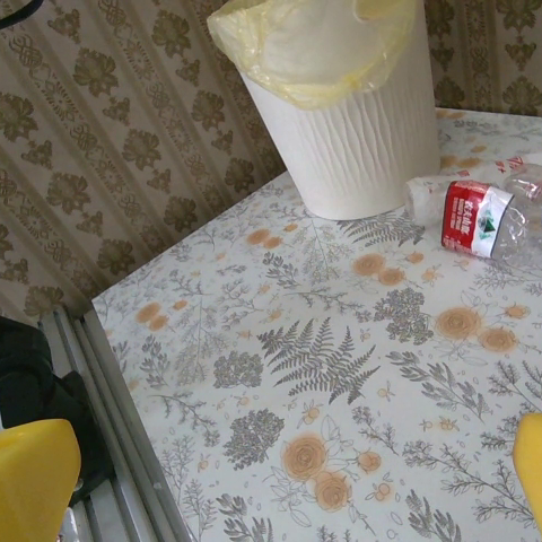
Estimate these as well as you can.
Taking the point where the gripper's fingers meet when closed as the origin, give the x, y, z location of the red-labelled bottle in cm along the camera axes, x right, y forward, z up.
(19.5, 36.1, 8.7)
